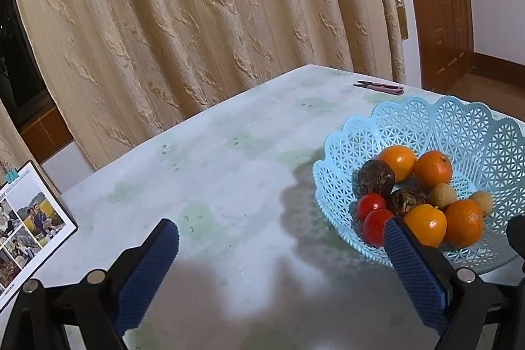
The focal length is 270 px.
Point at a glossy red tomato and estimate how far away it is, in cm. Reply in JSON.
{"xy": [371, 202], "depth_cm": 20.5}
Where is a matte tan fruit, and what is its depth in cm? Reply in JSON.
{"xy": [441, 196], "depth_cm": 19.1}
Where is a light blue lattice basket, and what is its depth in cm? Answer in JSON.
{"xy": [490, 153], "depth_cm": 21.3}
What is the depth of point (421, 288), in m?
0.070
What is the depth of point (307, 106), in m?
0.448
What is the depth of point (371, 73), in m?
0.959
